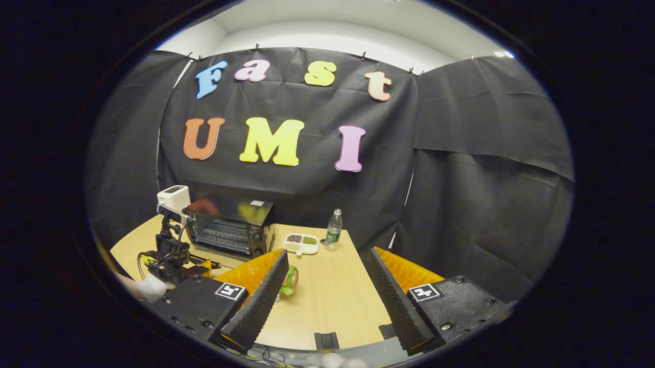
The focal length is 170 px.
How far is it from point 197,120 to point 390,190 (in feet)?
4.486

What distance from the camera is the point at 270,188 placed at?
0.896 m

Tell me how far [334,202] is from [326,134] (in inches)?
17.71

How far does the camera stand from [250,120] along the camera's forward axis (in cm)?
80.7

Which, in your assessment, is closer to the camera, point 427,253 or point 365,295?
point 365,295

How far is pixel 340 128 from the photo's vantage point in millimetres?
891

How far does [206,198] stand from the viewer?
0.599 meters

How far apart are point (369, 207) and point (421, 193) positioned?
0.347 m

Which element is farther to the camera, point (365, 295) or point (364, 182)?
point (364, 182)

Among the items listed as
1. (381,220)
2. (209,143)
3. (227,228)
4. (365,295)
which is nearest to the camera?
(365,295)

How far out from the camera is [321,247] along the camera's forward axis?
0.716 metres

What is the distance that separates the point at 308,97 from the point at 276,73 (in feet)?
1.060

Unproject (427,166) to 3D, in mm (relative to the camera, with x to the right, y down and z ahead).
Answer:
(601, -146, 871)

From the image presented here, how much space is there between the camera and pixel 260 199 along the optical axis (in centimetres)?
89.2

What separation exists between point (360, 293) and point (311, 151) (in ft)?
2.645

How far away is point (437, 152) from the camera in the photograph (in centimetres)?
79.2

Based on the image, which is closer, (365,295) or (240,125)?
(365,295)

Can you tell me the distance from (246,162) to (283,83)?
60.4 centimetres

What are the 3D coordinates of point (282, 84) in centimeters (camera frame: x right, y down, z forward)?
(-28.1, -71.7, 79.6)

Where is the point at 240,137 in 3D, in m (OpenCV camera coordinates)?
(-0.514, -0.328, 0.822)

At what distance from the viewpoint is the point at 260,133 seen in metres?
0.835

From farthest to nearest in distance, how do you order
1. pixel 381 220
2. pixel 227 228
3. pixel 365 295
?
1. pixel 381 220
2. pixel 227 228
3. pixel 365 295

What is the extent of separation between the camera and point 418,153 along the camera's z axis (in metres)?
0.951
